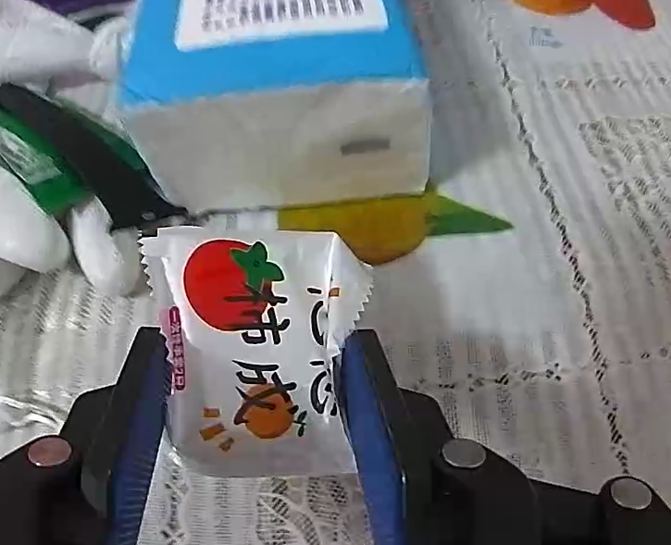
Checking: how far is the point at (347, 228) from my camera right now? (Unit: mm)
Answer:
186 millimeters
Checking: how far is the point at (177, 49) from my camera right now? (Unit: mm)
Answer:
153 millimeters
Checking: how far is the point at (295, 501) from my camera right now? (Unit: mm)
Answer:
144 millimeters
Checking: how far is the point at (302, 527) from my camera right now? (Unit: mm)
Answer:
140 millimeters
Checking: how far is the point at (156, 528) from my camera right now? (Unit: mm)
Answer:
141 millimeters
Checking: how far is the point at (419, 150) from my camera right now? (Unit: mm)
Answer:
172 millimeters
